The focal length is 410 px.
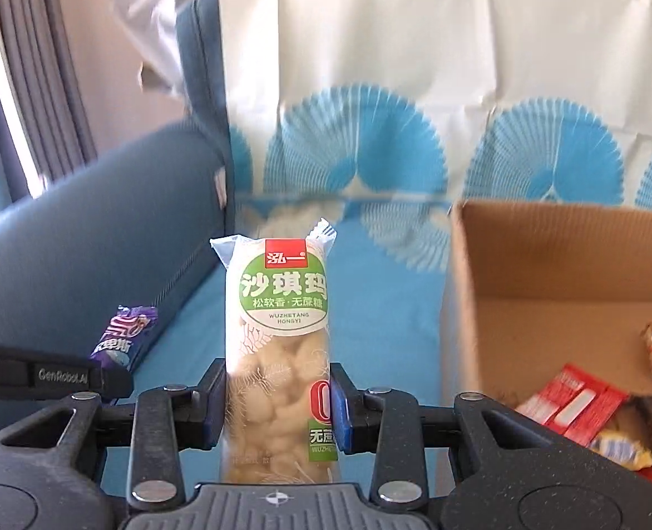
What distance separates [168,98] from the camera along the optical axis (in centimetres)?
80.7

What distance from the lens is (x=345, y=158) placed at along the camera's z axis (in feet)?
1.86

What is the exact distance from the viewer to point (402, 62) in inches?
21.08

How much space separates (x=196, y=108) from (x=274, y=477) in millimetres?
606

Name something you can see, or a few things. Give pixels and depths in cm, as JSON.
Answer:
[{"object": "open cardboard box", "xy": [561, 255], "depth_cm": 34.9}, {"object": "fan-patterned backrest cover", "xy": [450, 110], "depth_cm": 54.1}, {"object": "green label", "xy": [283, 299], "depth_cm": 13.4}, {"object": "purple candy", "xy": [123, 334], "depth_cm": 24.3}]

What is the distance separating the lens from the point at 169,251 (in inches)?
17.73

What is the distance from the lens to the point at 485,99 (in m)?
0.52

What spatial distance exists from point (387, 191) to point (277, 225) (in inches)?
6.46

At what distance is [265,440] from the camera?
111 millimetres

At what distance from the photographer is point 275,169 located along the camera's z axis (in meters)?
0.59

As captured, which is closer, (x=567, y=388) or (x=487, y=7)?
(x=567, y=388)

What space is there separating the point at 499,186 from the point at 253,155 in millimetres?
365

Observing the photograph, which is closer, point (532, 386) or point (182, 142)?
point (532, 386)

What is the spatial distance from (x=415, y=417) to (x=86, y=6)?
3.463 ft

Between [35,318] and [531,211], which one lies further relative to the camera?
[531,211]

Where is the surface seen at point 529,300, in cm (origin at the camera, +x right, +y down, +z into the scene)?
(20.4, 3.4, 37.9)

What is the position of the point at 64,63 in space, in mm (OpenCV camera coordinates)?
(-607, -491, 759)

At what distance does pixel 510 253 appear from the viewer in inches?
14.28
